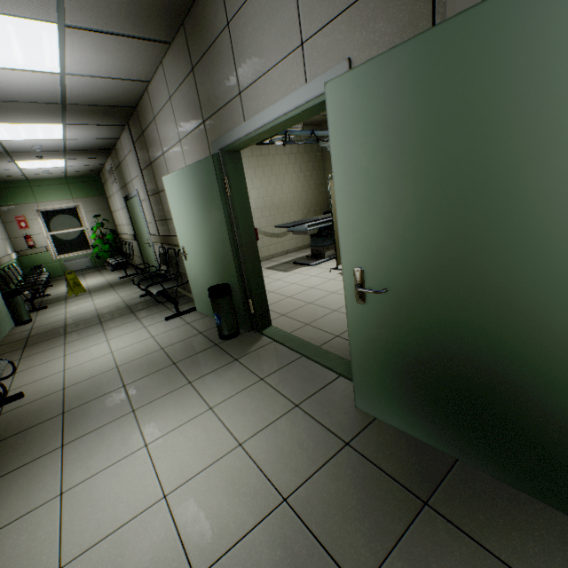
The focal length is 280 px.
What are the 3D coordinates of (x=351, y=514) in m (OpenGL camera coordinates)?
(0.33, -1.14, -1.40)

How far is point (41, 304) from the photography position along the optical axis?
264 inches

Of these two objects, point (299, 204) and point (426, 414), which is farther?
point (299, 204)

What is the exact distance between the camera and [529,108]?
3.11 feet

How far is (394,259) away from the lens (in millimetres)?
1468

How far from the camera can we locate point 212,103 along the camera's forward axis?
111 inches

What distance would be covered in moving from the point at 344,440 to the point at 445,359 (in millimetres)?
847

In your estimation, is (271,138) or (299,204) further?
(299,204)

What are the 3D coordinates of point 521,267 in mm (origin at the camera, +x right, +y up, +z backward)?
(915, 63, -1095)

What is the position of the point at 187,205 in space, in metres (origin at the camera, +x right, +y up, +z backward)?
(-1.24, 1.01, -3.65)

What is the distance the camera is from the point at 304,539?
4.37 feet

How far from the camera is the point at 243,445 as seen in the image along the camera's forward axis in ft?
6.23

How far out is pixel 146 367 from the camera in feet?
10.2

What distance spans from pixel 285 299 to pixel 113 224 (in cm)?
922

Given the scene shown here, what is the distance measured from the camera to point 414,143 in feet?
4.05

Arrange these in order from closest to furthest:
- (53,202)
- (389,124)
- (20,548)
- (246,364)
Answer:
1. (389,124)
2. (20,548)
3. (246,364)
4. (53,202)

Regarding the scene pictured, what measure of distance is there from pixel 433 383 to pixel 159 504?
5.47 ft

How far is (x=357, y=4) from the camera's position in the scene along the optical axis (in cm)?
145

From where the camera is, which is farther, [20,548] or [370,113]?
[20,548]

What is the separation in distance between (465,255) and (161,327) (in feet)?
13.0

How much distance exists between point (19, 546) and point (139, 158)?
564cm

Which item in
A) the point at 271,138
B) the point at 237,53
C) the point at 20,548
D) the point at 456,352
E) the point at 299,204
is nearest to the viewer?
the point at 456,352

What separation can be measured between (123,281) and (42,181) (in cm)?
502
